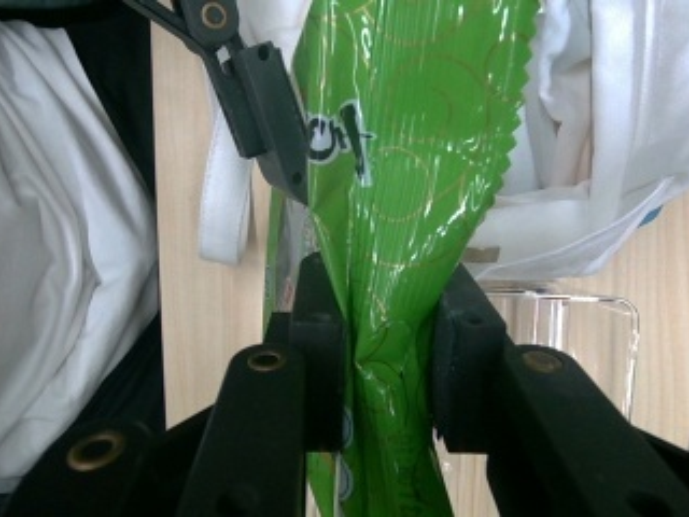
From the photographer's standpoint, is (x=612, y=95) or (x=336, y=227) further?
(x=612, y=95)

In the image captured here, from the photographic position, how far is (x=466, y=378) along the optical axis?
0.078m

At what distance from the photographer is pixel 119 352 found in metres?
0.377

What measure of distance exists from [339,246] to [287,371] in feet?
0.079

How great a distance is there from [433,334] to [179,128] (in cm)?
27.6

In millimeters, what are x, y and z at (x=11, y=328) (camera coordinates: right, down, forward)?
(-230, 48, 317)

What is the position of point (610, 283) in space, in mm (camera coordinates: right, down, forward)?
(168, 16, 297)

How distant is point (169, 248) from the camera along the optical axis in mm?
316

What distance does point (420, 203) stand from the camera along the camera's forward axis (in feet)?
0.254

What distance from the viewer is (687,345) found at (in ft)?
0.973

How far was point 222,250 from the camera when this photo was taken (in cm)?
26.3

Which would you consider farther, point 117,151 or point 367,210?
point 117,151

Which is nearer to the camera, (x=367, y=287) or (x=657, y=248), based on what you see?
(x=367, y=287)

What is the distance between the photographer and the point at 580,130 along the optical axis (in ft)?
0.872

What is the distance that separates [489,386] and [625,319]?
269 mm

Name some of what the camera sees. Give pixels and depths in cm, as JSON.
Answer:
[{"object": "packet", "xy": [408, 138], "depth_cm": 7.5}]

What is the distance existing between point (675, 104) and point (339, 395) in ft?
0.720

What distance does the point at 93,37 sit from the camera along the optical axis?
36.8 centimetres
